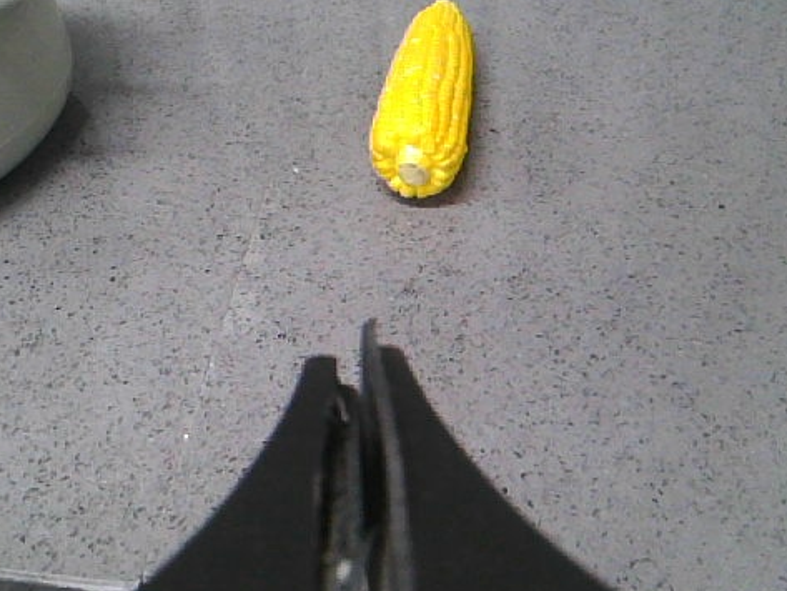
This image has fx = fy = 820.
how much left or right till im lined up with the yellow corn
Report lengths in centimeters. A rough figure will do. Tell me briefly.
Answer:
It's 3 cm right.
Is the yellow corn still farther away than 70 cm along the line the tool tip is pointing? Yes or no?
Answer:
No
